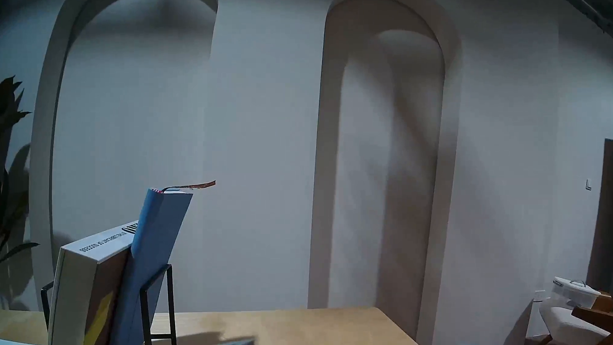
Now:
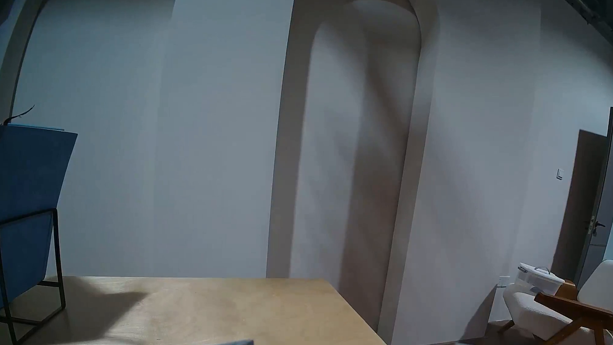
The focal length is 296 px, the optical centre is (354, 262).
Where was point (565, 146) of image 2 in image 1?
[592, 156]
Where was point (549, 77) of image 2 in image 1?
[571, 90]
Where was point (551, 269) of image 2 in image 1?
[586, 282]
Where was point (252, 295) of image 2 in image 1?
[317, 325]
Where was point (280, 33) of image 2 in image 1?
[313, 71]
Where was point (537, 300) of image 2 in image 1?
[574, 314]
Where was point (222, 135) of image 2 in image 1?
[265, 171]
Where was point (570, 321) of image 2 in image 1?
[608, 333]
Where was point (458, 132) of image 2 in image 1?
[486, 153]
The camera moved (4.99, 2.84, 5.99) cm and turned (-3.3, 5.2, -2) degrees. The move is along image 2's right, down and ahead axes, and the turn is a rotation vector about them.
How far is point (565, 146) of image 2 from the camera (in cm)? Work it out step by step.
Same point in image 1: (592, 156)
Lens distortion: too large to triangulate
Depth ≈ 236.9 cm
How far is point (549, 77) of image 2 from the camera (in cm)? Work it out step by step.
Same point in image 1: (571, 90)
Lens distortion: too large to triangulate
Depth ≈ 209.6 cm
